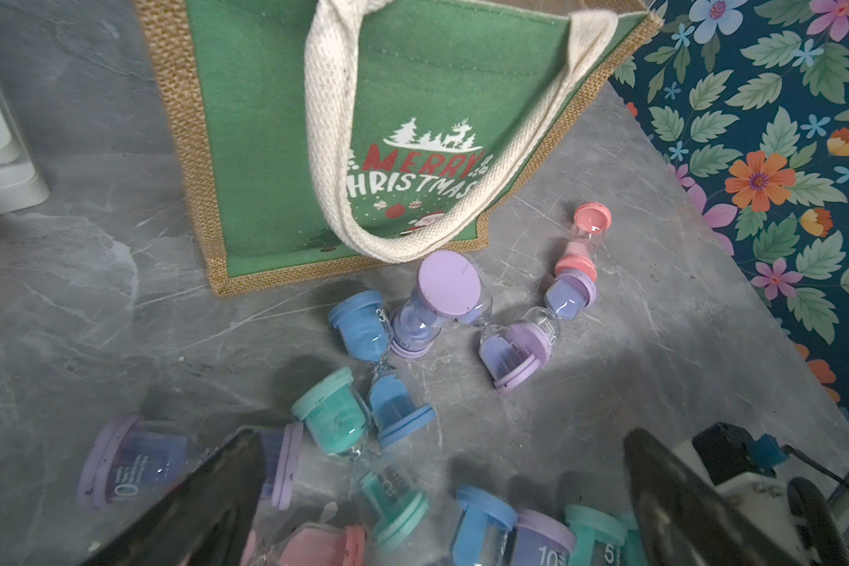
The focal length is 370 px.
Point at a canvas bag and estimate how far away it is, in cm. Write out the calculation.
Pixel: (366, 106)
Opposite edges: (165, 102), (649, 12)
Apparent size = sqrt((649 - 165)^2 + (102 - 12)^2) = 492 px
True size: about 24.1 cm
Distance from the camera = focal length * true size / apparent size = 370 * 24.1 / 492 = 18.1 cm
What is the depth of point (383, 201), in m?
0.259
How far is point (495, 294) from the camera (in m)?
0.371
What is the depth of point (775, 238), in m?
0.584
